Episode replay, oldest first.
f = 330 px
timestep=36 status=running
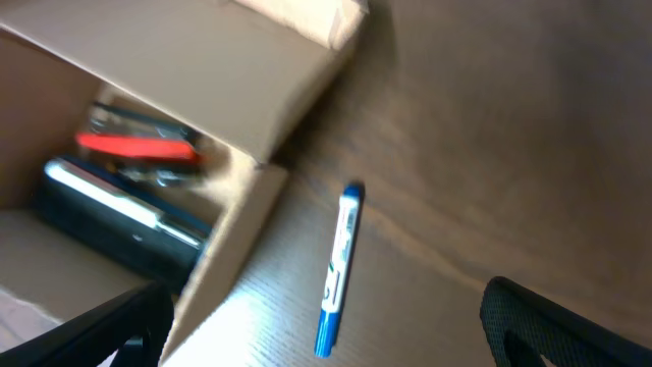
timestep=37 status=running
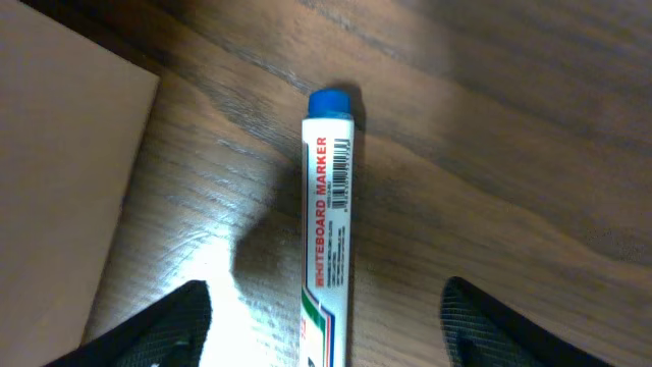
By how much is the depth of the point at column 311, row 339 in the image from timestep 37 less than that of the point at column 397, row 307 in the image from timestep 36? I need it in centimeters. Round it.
18 cm
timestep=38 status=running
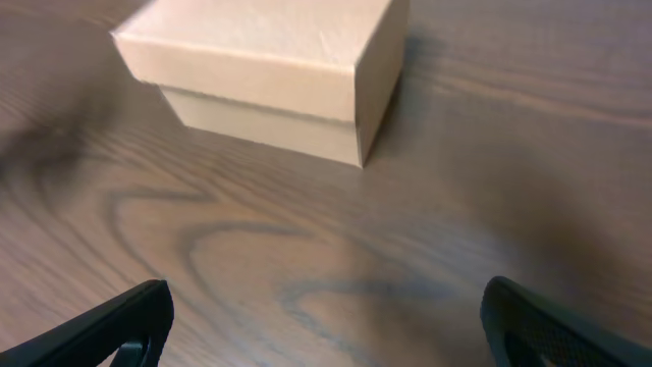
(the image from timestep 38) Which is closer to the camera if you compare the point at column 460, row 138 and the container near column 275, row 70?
the container near column 275, row 70
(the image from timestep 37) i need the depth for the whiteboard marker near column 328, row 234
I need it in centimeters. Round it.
10 cm
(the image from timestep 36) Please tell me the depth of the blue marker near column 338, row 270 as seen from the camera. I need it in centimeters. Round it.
28 cm
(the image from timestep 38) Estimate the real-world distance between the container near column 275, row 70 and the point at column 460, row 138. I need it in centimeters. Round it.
17 cm
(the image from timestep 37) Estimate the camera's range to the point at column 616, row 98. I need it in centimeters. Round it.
12 cm
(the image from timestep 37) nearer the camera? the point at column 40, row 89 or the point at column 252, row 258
the point at column 40, row 89
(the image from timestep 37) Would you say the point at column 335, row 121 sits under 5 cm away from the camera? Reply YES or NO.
NO
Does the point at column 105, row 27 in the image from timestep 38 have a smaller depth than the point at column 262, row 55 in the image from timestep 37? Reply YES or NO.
NO
